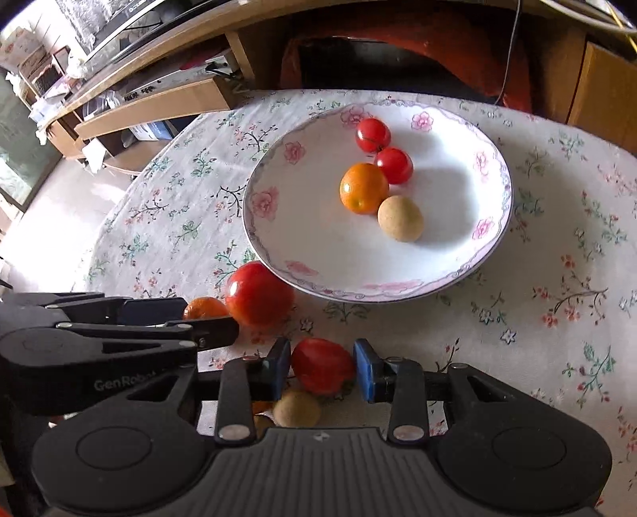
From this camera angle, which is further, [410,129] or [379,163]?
[410,129]

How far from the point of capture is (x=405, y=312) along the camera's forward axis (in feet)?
0.57

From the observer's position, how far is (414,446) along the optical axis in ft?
0.18

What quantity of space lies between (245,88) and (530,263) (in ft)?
1.35

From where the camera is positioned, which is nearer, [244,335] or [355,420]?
[355,420]

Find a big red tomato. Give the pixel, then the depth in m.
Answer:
[259,294], 0.166 m

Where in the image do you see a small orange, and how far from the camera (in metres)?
[205, 308], 0.181 metres

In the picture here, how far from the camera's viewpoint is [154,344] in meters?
0.11

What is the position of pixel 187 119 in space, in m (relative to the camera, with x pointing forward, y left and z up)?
(0.606, 0.330, 0.389)

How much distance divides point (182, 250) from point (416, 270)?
0.20 meters

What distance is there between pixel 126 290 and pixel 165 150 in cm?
21.5

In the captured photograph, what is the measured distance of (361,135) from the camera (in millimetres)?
217

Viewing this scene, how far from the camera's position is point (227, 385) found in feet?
0.25

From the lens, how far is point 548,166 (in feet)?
0.60

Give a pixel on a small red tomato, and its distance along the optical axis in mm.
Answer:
[323, 366], 129 mm

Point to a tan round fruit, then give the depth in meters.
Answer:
(400, 218), 0.169 meters

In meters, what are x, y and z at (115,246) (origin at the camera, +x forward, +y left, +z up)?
(0.269, 0.226, 0.033)

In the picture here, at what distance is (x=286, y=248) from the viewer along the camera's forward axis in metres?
0.19

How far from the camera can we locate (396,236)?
6.94 inches

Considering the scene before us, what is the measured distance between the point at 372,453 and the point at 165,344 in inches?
3.81

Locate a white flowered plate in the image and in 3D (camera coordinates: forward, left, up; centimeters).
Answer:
(319,223), at (20.9, 0.1, 3.8)

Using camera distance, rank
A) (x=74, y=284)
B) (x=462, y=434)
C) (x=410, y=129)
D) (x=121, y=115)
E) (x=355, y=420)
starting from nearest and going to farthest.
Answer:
(x=462, y=434) < (x=355, y=420) < (x=410, y=129) < (x=74, y=284) < (x=121, y=115)
